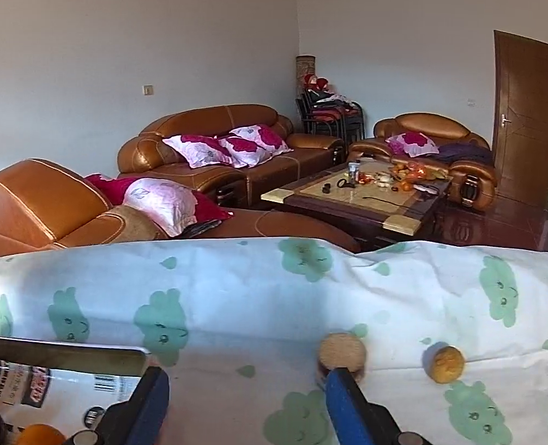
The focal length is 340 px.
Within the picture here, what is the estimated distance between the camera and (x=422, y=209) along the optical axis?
1539 millimetres

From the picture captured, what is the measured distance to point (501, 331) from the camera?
22.7 cm

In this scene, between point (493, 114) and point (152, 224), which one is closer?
point (152, 224)

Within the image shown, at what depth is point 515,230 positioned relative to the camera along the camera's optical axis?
2.684 m

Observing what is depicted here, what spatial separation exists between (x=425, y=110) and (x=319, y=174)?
8.396ft

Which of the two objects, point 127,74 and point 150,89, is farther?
point 150,89

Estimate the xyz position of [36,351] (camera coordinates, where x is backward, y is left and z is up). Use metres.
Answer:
(-0.191, 0.178, -0.089)

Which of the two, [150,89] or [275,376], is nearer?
[275,376]

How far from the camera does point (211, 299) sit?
0.793 ft

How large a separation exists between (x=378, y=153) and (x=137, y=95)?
2343mm

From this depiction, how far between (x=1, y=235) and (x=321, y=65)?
165.58 inches

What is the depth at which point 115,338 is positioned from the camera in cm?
24.1

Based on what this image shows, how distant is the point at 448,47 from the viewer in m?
3.303

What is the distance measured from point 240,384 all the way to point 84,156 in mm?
2520

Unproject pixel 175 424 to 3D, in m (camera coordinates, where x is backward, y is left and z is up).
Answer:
(-0.179, 0.063, -0.128)

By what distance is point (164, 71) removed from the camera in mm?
2674

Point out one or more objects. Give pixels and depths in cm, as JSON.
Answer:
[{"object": "small yellow fruit", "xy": [446, 362], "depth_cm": 20.3}, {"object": "tin", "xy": [51, 348], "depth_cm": 18.8}, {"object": "cloud-print cloth", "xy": [296, 435], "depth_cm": 17.3}, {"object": "cork-topped jar", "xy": [342, 352], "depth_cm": 20.5}]

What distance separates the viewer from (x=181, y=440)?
168 mm
